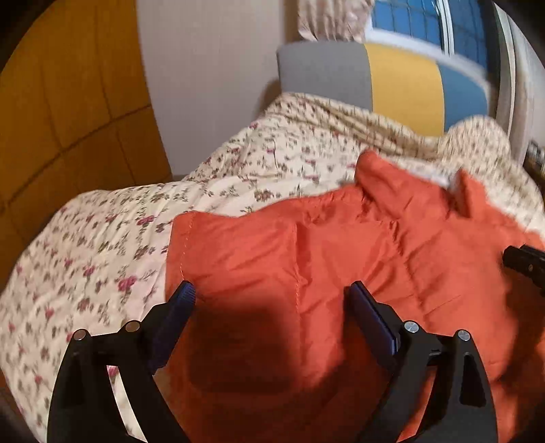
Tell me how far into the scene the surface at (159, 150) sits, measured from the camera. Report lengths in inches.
52 in.
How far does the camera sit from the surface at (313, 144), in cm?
56 cm.
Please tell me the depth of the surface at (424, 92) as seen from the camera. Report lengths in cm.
58 cm.
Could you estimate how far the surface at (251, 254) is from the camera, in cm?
15 cm.
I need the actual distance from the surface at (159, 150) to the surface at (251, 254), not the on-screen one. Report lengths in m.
1.54 m.
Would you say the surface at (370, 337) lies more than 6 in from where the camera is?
Nope.
